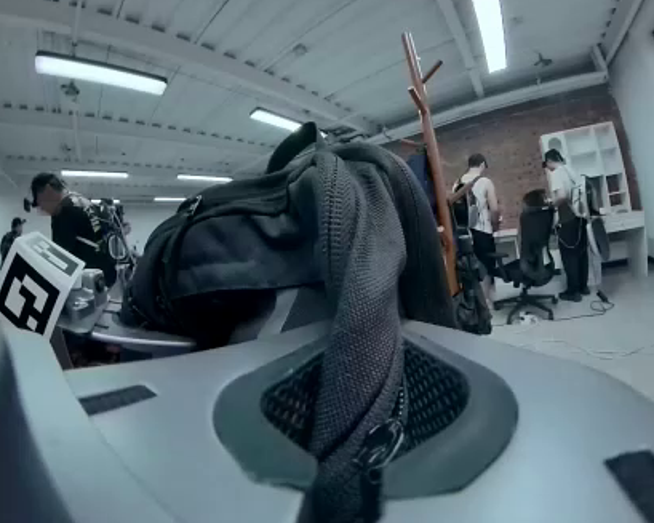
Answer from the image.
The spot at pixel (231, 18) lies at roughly 1.306 metres from the camera.
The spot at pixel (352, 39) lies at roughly 1.635 metres from the camera.
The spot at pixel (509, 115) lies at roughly 2.316 metres from the camera.
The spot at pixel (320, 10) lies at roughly 1.290 metres from the camera.
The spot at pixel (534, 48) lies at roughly 1.372 metres from the camera.
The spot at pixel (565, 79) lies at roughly 1.473 metres from the camera.
